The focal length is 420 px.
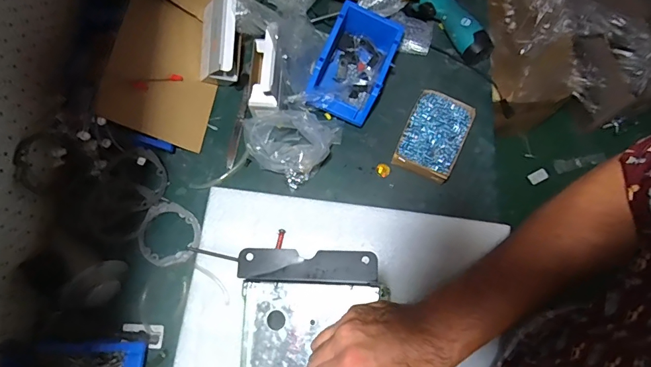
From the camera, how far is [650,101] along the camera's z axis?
1.292 metres

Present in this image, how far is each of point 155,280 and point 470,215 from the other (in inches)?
21.24

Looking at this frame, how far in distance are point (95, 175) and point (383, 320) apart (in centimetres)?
55.5

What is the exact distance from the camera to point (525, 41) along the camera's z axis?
1257 millimetres

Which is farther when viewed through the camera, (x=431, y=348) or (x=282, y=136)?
(x=282, y=136)

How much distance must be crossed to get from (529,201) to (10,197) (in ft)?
4.645

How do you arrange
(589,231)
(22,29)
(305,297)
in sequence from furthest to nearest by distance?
(22,29) > (305,297) > (589,231)

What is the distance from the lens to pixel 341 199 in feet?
2.359

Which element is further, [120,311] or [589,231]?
[120,311]

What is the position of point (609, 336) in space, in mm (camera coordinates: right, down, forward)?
(182, 98, 270)

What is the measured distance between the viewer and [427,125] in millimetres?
704

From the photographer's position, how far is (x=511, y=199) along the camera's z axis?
1433 mm

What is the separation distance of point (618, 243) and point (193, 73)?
671 mm

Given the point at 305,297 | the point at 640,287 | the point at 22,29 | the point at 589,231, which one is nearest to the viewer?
the point at 640,287

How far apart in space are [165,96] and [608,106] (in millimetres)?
1316

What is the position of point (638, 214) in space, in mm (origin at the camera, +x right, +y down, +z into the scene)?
(241, 24, 323)

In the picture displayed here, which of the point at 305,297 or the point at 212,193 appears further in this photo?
the point at 212,193

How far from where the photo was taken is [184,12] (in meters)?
0.733

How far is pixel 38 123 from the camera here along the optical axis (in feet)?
2.124

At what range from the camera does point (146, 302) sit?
685 millimetres

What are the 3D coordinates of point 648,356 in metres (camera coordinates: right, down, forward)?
(0.171, 0.091, 0.222)

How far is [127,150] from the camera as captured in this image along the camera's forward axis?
67.7 cm

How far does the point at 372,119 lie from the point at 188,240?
15.05 inches
